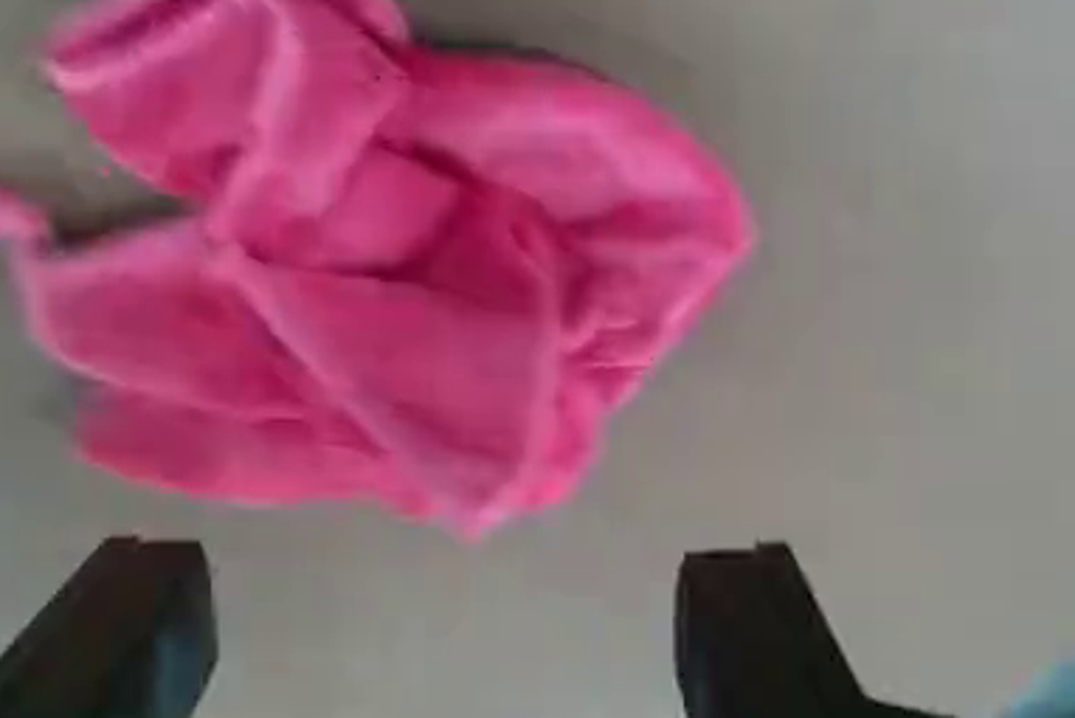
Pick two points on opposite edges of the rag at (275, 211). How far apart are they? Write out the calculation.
Physical size ≈ 15.8 cm
Edge pixels: (51, 46), (595, 447)
Size in the image = √((595 − 51)² + (447 − 46)²) = 676 px
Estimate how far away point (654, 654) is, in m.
0.335
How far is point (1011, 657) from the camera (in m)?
0.354
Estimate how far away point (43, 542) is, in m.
0.287
